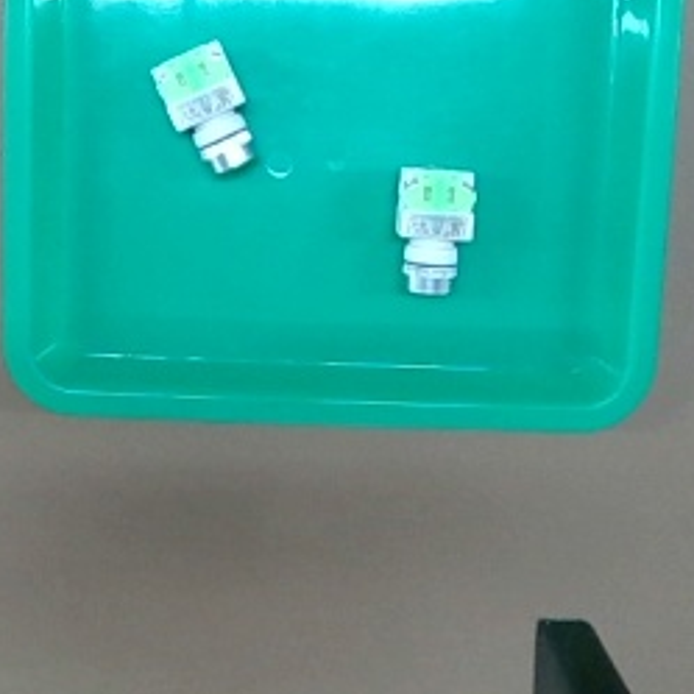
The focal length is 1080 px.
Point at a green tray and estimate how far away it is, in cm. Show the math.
Position in the image: (497, 40)
Endpoints: (8, 146), (670, 171)
Apparent size = sqrt((670 - 8)^2 + (171 - 146)^2) = 662 px
Real size ≈ 32.7 cm
Depth = focal length * real size / apparent size = 1080 * 32.7 / 662 = 53.3 cm
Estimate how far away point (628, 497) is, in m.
0.586
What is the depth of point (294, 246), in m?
0.567
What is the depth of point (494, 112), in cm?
56.1
